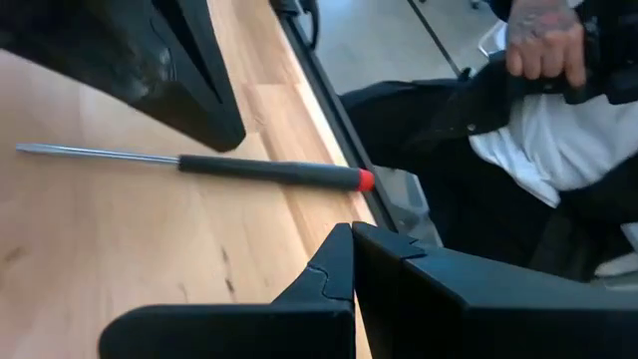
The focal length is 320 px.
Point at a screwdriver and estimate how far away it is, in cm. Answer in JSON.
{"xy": [329, 176], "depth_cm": 19.7}
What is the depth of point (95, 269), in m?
0.129
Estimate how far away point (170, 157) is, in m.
0.166
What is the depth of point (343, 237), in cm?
9.1
